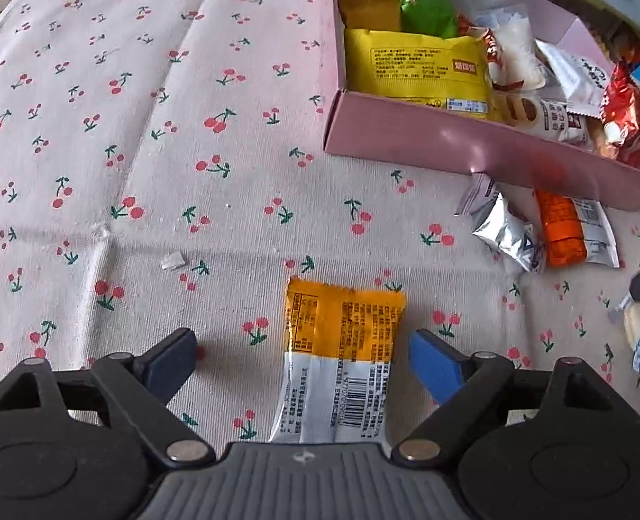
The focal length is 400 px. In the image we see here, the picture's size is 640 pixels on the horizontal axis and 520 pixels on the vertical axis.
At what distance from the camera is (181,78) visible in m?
0.208

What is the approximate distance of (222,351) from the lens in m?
0.158

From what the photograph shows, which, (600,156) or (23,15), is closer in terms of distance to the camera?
(600,156)

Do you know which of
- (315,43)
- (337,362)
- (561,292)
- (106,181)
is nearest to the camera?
(337,362)

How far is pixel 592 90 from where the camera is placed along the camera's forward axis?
20.7 cm

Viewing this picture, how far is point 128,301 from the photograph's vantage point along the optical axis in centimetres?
15.9

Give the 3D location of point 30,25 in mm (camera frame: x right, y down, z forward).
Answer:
(-234, -190, 212)

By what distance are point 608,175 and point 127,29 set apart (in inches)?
13.40

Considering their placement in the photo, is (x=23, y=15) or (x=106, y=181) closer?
(x=106, y=181)

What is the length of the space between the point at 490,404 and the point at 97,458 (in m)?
0.077

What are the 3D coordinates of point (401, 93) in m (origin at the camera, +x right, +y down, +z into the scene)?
(0.041, -0.082, 0.179)

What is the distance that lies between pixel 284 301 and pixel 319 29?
0.192 metres

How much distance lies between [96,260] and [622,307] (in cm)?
30.7

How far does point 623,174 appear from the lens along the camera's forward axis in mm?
196

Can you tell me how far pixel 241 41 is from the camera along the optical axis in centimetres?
22.6

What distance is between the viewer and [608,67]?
24.5cm

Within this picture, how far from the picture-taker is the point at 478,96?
0.179 meters

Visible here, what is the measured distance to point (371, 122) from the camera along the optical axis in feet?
0.574

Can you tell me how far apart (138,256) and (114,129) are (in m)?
0.080

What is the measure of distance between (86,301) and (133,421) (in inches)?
4.38

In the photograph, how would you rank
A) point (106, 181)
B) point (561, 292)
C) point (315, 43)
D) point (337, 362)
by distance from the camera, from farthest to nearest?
point (315, 43), point (561, 292), point (106, 181), point (337, 362)

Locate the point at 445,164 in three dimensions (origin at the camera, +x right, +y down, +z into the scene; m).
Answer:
(0.068, -0.051, 0.203)
